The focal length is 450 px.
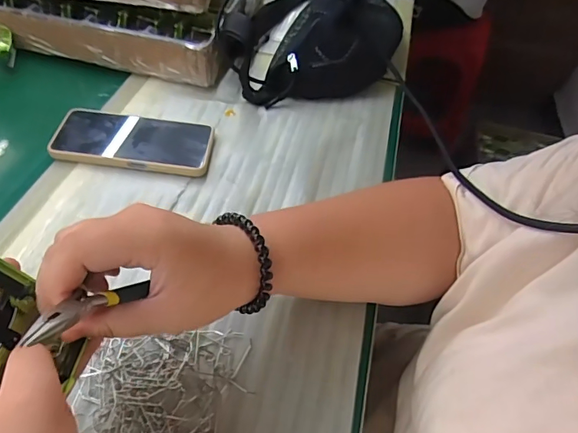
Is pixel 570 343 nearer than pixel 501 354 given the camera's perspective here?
Yes

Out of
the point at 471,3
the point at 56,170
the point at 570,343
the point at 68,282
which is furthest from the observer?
the point at 471,3

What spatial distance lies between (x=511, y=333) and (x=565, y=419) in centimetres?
5.6

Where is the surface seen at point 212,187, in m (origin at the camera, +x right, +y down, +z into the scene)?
(-0.080, -0.029, 0.448)

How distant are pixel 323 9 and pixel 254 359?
491mm

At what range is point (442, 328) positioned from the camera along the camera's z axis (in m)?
0.346

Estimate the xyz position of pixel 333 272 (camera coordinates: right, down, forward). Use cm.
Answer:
(2.9, 3.9, 32.0)

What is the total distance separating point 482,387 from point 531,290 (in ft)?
0.216

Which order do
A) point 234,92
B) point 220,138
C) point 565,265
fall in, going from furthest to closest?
point 234,92 > point 220,138 > point 565,265

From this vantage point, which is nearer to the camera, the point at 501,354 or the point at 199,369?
the point at 501,354

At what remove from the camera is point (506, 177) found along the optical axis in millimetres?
348

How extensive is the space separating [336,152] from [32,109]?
0.412 meters

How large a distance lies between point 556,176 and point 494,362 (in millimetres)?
122

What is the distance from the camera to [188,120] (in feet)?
1.729

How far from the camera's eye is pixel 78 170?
43.7 centimetres

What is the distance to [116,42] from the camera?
1.748 ft

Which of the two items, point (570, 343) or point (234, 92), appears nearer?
point (570, 343)

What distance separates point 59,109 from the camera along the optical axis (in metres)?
0.586

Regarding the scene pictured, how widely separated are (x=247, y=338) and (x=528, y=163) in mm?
241

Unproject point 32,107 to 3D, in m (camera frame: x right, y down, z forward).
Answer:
(-0.351, -0.149, 0.574)

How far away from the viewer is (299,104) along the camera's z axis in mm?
566

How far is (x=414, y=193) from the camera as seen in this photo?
38.4 centimetres

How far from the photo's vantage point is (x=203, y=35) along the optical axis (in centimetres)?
62.4
